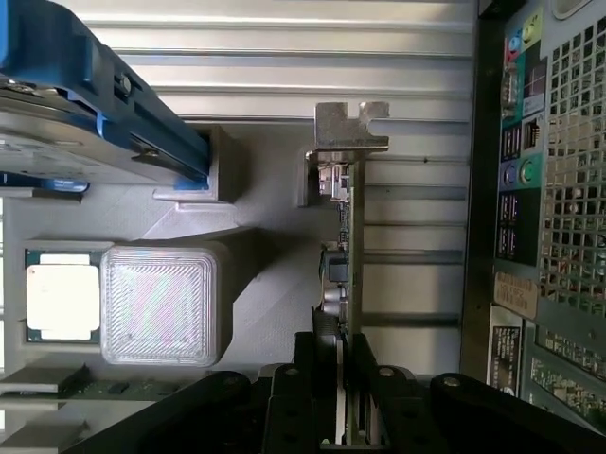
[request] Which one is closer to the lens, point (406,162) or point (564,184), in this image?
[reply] point (564,184)
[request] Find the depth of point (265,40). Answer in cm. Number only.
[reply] 22.8
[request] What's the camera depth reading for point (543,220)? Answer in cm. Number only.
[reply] 17.0
